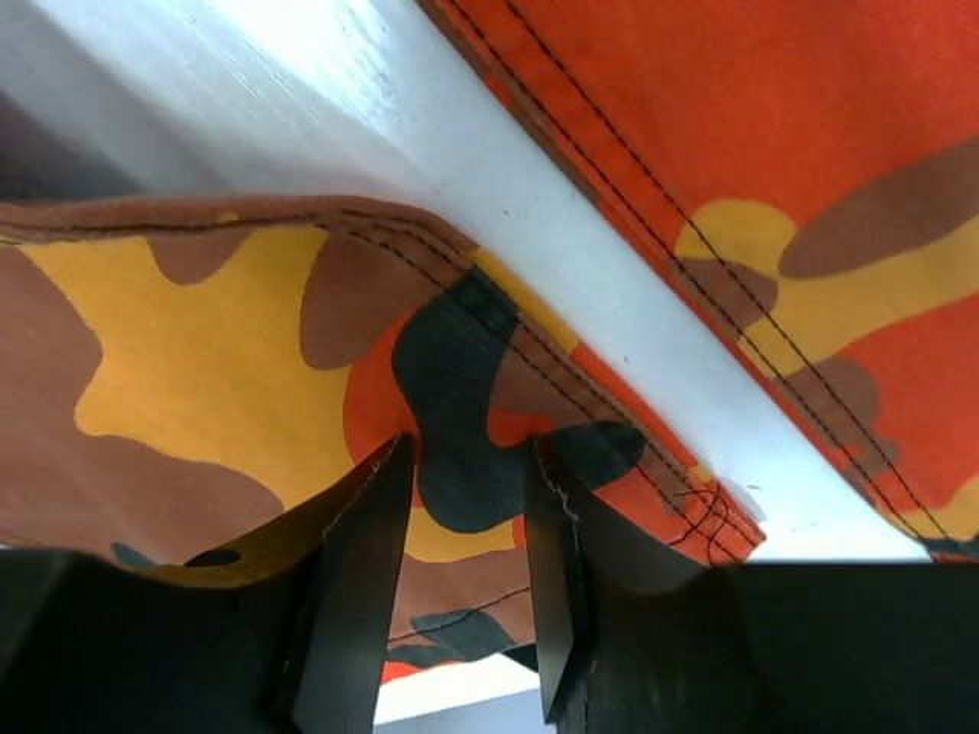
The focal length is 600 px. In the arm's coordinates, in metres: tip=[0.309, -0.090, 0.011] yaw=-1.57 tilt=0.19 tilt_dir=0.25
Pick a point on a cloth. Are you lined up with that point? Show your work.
Cloth: pixel (780, 149)
Where the gripper would land: (465, 438)
Offset right in the image: about 0.054 m
Offset up in the image: about 0.074 m
Image right, in the arm's axes = (cos(yaw), sin(yaw)) = (cos(-1.57), sin(-1.57)) = (0.001, -1.000)
Image up, in the arm's axes = (-sin(yaw), cos(yaw)) = (1.000, 0.001)
Move = offset right * image right + offset up * image up = 0.054 * (0.001, -1.000) + 0.074 * (1.000, 0.001) = (0.074, -0.054) m
Goal = tip + move = (0.309, -0.090) + (0.074, -0.054) = (0.383, -0.144) m
Distance to move = sqrt(0.074^2 + (-0.054)^2) = 0.092 m
Lined up (within 0.02 m)? 0.092 >= 0.02, so no
